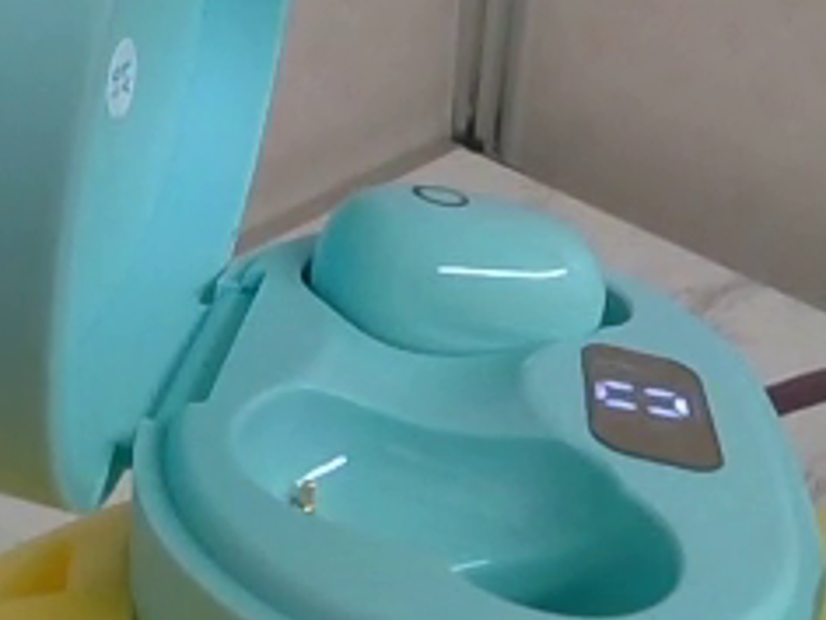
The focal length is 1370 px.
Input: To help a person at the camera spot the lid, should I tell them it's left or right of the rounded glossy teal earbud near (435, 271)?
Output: left
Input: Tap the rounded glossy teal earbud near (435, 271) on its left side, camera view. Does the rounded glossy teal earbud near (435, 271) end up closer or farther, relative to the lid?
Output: farther
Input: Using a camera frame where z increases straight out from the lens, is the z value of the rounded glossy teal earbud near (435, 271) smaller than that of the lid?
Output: no
